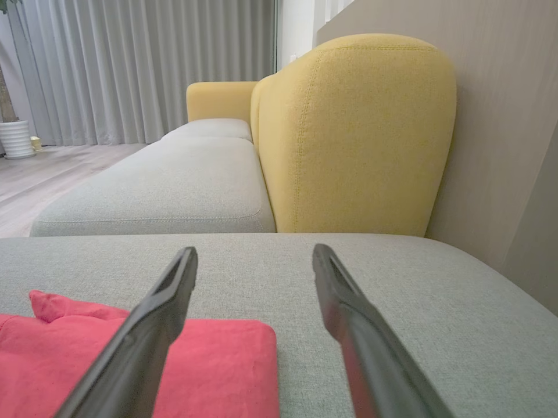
**What depth would a depth sensor at the camera report for the surface at x=54, y=377 (cm)?**
It's about 15.7 cm away.

**Guess how far the surface at x=44, y=86 is from the lens. In cm, please.**
It's about 322.4 cm away.

**For this image, determine the depth of the surface at x=249, y=21. In cm, please.**
Roughly 337.0 cm.

**quick q: the surface at x=21, y=92 farther from cam than the surface at x=203, y=292? Write 1 for yes and 0 for no.**
1

**Which is nearer to the camera, would you say: the surface at x=218, y=230 or the surface at x=222, y=248?**
The closer one is the surface at x=222, y=248.

**Estimate, in the real 3D scene, the distance from the surface at x=203, y=292 to the surface at x=222, y=248. In cm, please.**
Close to 10.9 cm.

